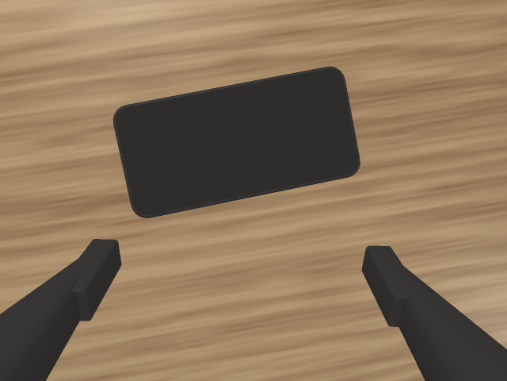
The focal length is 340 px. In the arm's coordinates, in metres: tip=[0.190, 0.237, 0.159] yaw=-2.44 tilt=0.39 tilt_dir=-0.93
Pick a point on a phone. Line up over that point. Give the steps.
Phone: pixel (236, 141)
Going straight down, the gripper lands at: (239, 215)
Offset right in the picture ≈ -0.003 m
Offset up in the picture ≈ 0.051 m
Picture right, in the arm's axes = (cos(yaw), sin(yaw)) = (cos(-2.44), sin(-2.44)) = (-0.764, -0.645)
Picture up, in the arm's axes = (-sin(yaw), cos(yaw)) = (0.645, -0.764)
Move = offset right · picture right + offset up · picture up = -0.003 · (-0.764, -0.645) + 0.051 · (0.645, -0.764) = (0.035, -0.037) m
Goal = tip + move = (0.190, 0.237) + (0.035, -0.037) = (0.225, 0.200) m
Length of the move = √(0.035² + (-0.037)²) = 0.051 m
Lined up before moving (within 0.02 m)? 0.051 ≥ 0.02, so no
